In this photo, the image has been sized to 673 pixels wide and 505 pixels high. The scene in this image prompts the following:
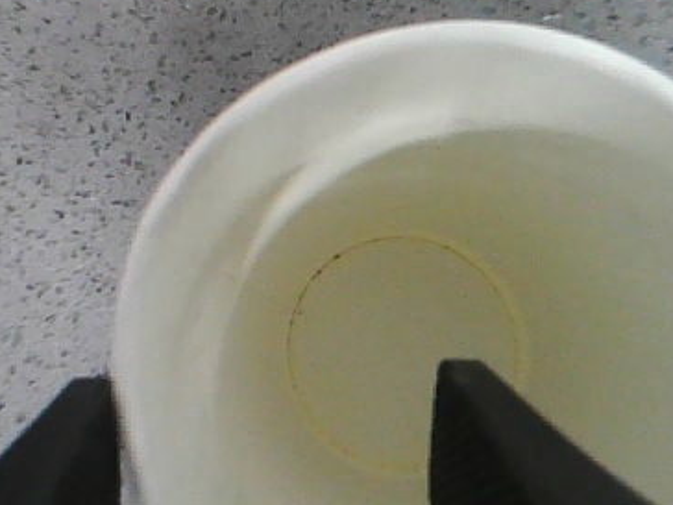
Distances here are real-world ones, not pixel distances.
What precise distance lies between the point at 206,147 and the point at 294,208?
4.6 cm

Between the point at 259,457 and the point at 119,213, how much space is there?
0.330 feet

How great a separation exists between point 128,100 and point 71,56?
0.022 m

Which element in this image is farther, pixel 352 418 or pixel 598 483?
pixel 352 418

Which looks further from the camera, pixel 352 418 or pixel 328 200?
pixel 352 418

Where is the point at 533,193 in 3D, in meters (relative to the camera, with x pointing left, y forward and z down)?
(-0.036, 0.168, -0.011)

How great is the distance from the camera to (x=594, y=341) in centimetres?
17.4

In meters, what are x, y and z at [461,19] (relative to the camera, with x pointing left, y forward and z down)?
(-0.035, 0.255, -0.065)

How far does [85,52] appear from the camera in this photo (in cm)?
25.7

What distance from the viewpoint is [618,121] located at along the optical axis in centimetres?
14.7

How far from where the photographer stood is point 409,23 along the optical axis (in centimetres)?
25.5

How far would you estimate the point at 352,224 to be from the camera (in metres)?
0.213

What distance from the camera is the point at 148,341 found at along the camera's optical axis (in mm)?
135

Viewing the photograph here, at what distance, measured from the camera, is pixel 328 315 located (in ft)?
0.797

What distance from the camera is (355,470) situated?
23.4 cm

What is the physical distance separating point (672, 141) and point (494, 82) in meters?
0.028

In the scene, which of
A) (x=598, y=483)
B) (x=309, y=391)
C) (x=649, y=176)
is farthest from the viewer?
(x=309, y=391)

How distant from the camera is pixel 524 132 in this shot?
15.8 centimetres

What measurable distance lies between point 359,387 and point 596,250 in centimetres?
9.6

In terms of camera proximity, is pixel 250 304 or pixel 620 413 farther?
pixel 250 304

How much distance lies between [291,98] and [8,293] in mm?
146

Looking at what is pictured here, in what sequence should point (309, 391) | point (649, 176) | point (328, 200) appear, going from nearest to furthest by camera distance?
point (649, 176) → point (328, 200) → point (309, 391)

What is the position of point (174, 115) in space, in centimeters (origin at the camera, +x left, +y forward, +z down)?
(4.6, 25.4, -3.9)
